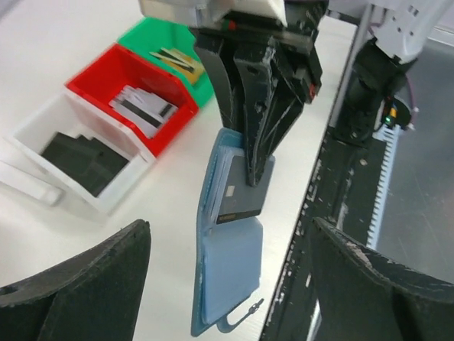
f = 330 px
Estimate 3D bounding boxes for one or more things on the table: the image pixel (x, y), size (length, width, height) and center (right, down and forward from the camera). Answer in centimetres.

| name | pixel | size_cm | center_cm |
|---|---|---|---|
| white plastic bin | [67, 113] | [18.7, 12.6, 6.9] | [-22.2, -2.4, 52.6] |

